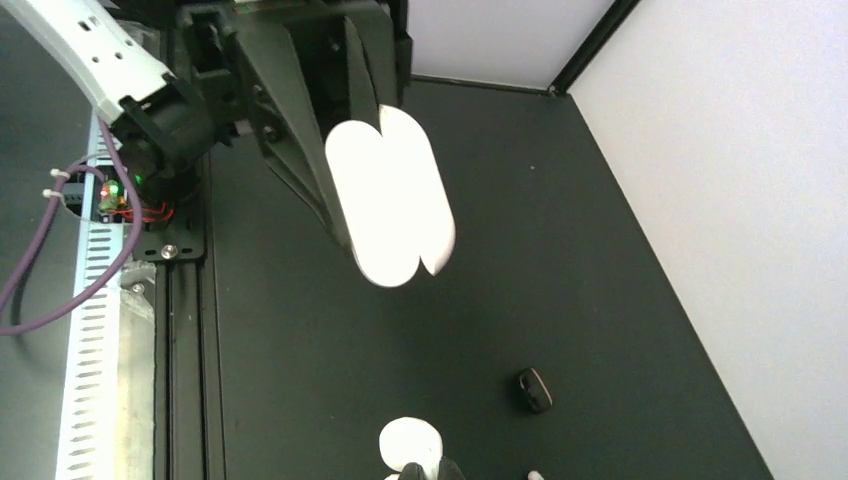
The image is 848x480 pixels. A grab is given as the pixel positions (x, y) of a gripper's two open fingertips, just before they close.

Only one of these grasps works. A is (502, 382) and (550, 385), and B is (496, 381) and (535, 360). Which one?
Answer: A

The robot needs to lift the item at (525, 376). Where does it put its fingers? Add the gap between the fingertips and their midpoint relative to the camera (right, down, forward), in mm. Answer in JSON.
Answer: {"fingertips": [[510, 407], [548, 382]], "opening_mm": 69, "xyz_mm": [139, 193, 543]}

